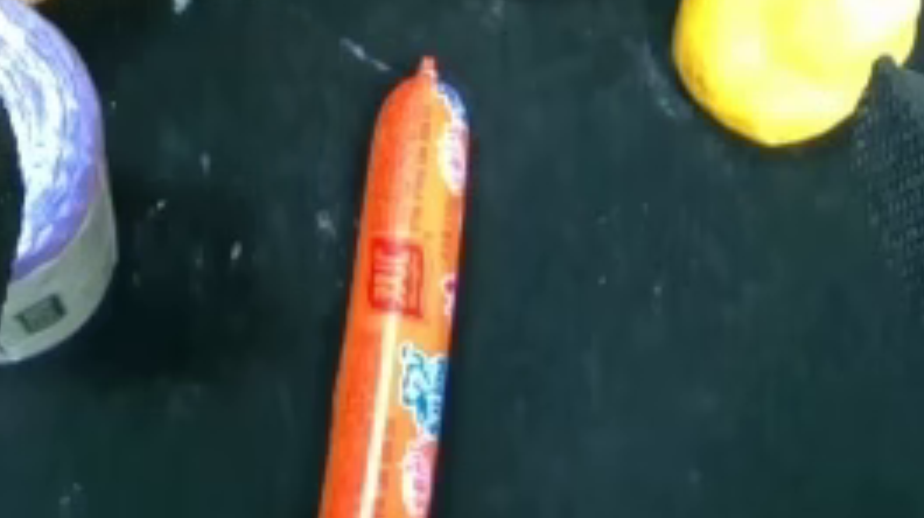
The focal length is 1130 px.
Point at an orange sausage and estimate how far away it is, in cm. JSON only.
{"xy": [397, 372], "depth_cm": 30.2}
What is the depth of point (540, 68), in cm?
36.7
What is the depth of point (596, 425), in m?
0.34
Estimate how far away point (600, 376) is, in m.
0.34
